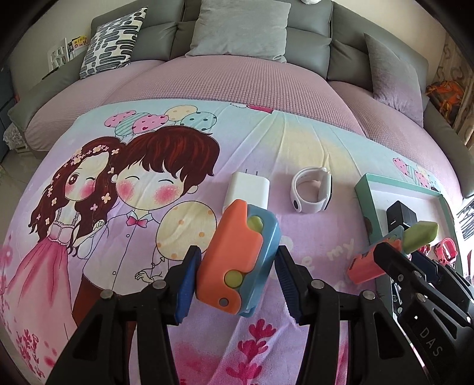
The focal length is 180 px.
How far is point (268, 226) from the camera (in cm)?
11.4
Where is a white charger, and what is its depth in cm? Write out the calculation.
Pixel: (249, 187)
Edges: (227, 191), (268, 196)
Apparent size = √((268 − 227)² + (196 − 191)²) = 41 px
True size ≈ 4.1 cm
Depth = focal length × true size ÷ apparent size = 180 × 4.1 ÷ 41 = 18.0 cm
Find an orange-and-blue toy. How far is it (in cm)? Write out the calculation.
Pixel: (237, 261)
Edges: (208, 245), (269, 270)
Apparent size = √((269 − 208)² + (270 − 245)²) = 66 px
True size ≈ 4.1 cm
Depth = focal length × true size ÷ apparent size = 180 × 4.1 ÷ 66 = 11.2 cm
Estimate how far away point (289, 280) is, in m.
0.088
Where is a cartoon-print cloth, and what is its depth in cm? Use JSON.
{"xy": [140, 174], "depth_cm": 20.4}
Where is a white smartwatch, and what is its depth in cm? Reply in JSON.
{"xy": [318, 174], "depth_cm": 20.6}
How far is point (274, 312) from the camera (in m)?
0.140
